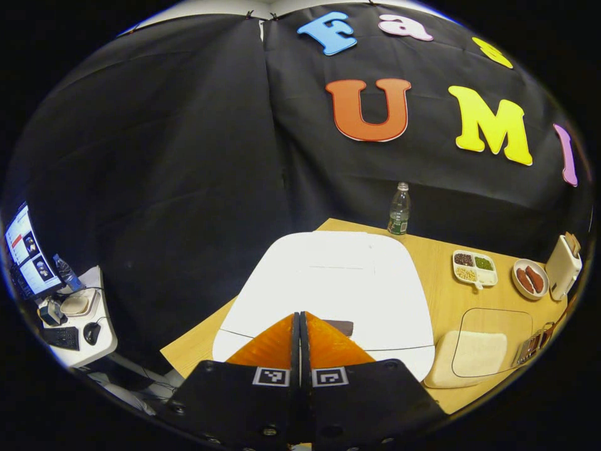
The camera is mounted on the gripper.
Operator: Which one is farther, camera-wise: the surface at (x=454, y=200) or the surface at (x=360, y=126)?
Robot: The surface at (x=360, y=126).
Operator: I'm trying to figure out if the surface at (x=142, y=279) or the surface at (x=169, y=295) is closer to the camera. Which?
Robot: The surface at (x=142, y=279).
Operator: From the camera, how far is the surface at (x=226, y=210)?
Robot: 72.1 cm.
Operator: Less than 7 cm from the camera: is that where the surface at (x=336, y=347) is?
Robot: No.
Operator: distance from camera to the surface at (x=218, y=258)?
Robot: 76.1 cm.
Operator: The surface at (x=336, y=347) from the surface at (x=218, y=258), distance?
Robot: 76.1 cm.
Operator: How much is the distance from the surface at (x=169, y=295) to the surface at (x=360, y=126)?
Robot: 105.0 cm.
